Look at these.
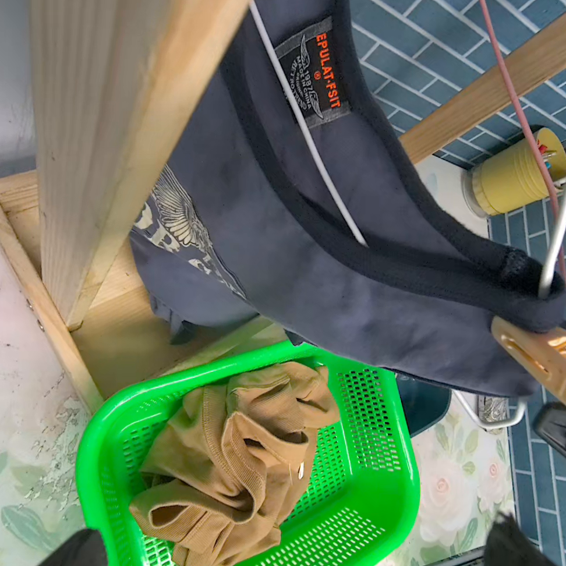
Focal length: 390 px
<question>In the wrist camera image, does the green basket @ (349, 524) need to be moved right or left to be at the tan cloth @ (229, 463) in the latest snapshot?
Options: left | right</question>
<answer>left</answer>
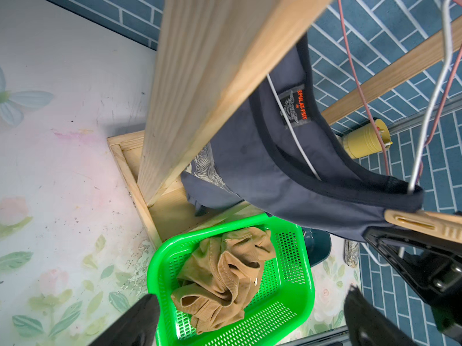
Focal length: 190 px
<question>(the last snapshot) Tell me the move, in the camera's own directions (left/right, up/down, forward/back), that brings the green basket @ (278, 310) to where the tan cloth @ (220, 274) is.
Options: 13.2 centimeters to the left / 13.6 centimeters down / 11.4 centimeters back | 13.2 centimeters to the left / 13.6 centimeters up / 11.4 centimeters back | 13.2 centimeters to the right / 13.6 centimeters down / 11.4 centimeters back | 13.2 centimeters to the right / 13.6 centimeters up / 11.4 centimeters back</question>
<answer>13.2 centimeters to the left / 13.6 centimeters up / 11.4 centimeters back</answer>
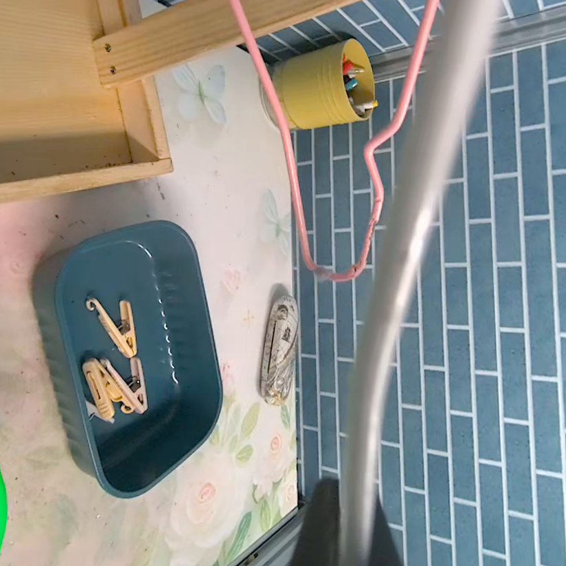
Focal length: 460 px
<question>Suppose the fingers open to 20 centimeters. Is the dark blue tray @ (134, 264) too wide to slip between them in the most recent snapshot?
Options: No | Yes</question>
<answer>No</answer>
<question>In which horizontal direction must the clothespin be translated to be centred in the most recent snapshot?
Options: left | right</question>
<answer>right</answer>
